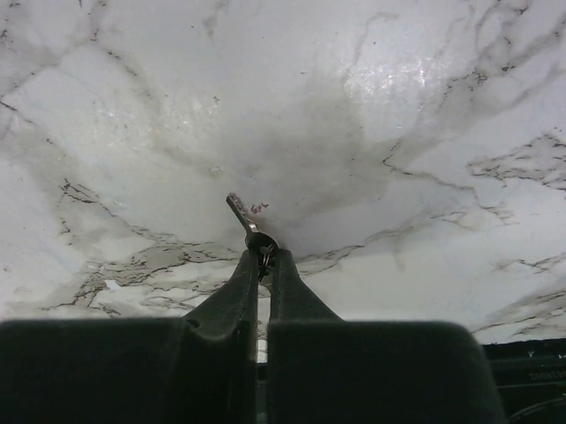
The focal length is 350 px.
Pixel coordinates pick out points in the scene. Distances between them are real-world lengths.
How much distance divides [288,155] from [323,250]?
0.155 ft

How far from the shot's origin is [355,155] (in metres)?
0.124

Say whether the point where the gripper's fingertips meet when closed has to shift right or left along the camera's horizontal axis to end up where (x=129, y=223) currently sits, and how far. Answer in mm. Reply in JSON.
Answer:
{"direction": "left", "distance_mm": 57}

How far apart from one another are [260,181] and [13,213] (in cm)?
10.1

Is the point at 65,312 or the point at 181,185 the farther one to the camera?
the point at 65,312

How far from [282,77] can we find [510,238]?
117 mm

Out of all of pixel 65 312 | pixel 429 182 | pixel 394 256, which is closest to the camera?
pixel 429 182

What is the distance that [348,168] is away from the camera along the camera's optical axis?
12.7cm

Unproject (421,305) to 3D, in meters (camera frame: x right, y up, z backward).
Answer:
(0.067, -0.045, -0.171)

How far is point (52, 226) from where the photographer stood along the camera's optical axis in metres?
0.142

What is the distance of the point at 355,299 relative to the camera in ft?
0.550

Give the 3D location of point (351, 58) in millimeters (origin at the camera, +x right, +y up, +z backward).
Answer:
(20, 47, -106)

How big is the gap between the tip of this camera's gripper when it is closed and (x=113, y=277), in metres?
0.074

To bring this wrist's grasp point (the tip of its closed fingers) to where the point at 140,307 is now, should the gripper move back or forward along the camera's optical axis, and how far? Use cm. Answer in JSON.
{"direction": "forward", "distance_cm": 2.2}

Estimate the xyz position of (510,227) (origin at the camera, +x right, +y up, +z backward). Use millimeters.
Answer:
(94, -6, -143)

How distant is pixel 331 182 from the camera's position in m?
0.131

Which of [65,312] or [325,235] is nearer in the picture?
[325,235]

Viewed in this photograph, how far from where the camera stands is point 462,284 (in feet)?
0.534

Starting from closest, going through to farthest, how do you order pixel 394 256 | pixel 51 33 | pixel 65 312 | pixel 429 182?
pixel 51 33 → pixel 429 182 → pixel 394 256 → pixel 65 312

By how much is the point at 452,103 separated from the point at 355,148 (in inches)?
1.35

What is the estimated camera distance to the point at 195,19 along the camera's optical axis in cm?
9.9

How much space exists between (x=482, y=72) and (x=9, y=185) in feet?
0.565

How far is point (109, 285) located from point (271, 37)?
131 mm

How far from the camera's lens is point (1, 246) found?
0.486 feet

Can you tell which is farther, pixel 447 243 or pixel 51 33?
pixel 447 243

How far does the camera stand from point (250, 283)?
0.105 meters

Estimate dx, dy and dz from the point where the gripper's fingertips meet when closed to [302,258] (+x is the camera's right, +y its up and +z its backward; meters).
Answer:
(0.013, 0.000, -0.004)
